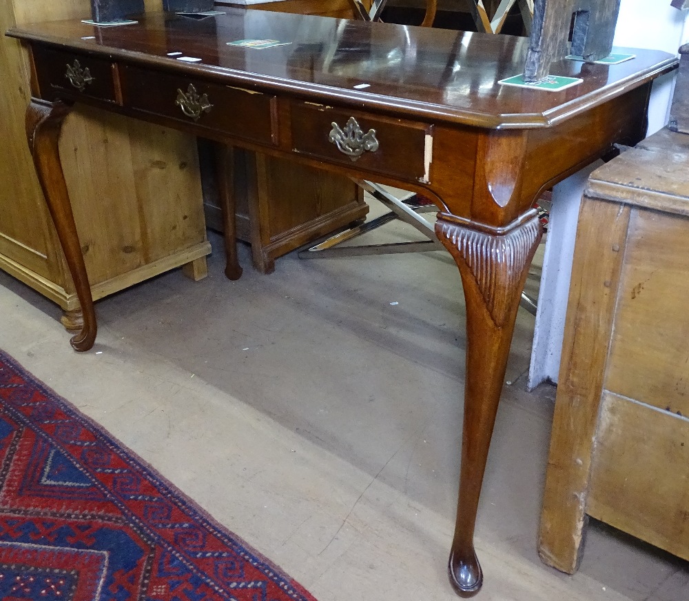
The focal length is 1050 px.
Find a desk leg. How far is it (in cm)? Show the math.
Position in the image: (485, 357)
Endpoints: (463, 594), (496, 232)
Apparent size = √((496 − 463)² + (594 − 232)²) = 364 px
True size ≈ 58.9 cm
Depth = focal length × true size / apparent size = 1050 × 58.9 / 364 = 169.9 cm
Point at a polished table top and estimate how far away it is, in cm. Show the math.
Position in the image: (356, 61)
Endpoints: (9, 32), (674, 61)
Apparent size = √((674 − 9)² + (61 − 32)²) = 666 px
True size ≈ 123.8 cm
Depth = focal length × true size / apparent size = 1050 × 123.8 / 666 = 195.2 cm
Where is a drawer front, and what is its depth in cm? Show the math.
Position in the image: (200, 103)
Endpoints: (121, 81), (271, 122)
Apparent size = √((271 − 121)² + (122 − 81)²) = 156 px
True size ≈ 29.3 cm
Depth = focal length × true size / apparent size = 1050 × 29.3 / 156 = 197.2 cm
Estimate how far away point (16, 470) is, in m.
2.225
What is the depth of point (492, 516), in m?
2.088
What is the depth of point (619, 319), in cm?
172.6
